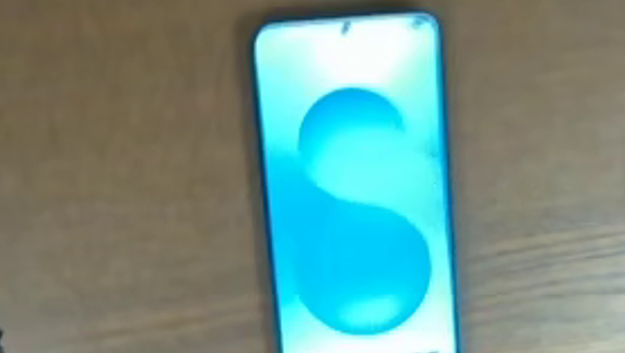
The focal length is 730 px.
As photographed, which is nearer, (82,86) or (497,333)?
(82,86)

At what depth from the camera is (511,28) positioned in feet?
0.96

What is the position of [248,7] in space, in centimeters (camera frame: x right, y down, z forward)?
(-2.5, -6.8, 29.1)

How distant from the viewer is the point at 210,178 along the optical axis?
0.30 metres

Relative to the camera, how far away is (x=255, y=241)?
308 mm

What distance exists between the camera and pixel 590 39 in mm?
294

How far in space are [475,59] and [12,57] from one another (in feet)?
0.61

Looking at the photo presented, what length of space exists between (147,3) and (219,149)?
0.07 meters

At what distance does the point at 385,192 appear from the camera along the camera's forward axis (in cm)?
29.6

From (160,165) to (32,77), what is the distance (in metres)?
0.06

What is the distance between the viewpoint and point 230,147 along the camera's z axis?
301mm

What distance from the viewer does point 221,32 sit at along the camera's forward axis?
292mm

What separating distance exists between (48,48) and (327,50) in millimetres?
111

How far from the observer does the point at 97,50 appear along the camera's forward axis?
0.962ft

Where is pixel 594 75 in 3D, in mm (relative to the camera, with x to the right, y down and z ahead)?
(118, -42, 297)

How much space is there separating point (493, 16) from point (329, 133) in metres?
0.08

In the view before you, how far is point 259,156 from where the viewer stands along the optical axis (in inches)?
11.82

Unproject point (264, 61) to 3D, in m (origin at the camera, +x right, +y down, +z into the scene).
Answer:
(-0.019, -0.045, 0.286)

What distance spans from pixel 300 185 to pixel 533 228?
0.333 feet
